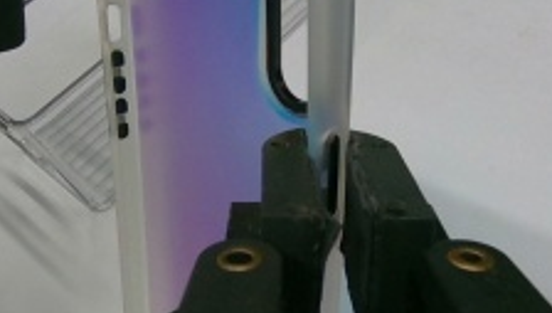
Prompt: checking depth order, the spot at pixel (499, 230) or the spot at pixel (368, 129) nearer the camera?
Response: the spot at pixel (499, 230)

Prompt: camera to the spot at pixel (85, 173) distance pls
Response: approx. 288 mm

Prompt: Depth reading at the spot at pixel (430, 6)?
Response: approx. 330 mm

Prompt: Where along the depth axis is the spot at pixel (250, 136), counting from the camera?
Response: approx. 111 mm

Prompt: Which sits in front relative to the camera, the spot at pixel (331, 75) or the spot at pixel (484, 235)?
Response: the spot at pixel (331, 75)

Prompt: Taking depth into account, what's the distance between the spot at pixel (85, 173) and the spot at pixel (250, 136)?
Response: approx. 202 mm

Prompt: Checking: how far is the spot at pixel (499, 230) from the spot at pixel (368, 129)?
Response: approx. 83 mm

